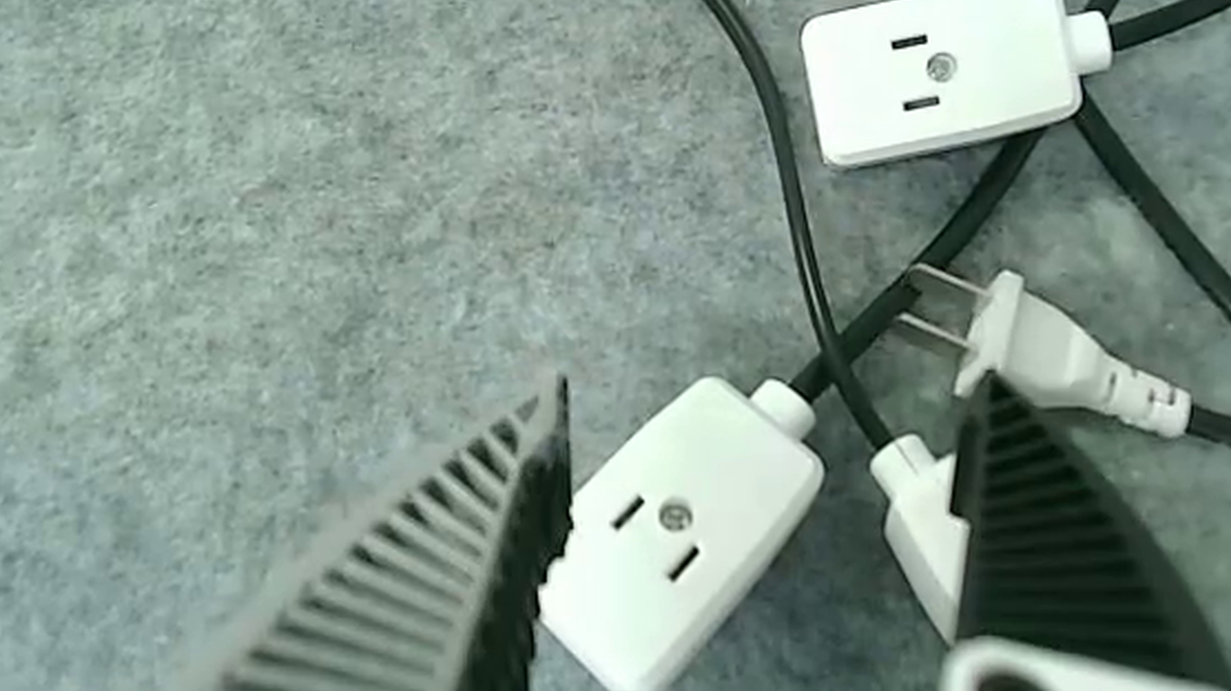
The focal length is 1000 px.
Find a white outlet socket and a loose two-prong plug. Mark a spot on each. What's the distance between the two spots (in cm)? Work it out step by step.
White outlet socket: at (680, 537), depth ≈ 16.1 cm
Loose two-prong plug: at (1035, 351), depth ≈ 17.8 cm
Gap in the image plane ≈ 6.9 cm
Depth gap = 17.8 - 16.1 = 1.7 cm
Total distance = √(gap in the image plane² + depth gap²) = √(6.9² + 1.7²) = 7.1 cm
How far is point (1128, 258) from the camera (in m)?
0.194
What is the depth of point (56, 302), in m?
0.217
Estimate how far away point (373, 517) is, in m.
0.096
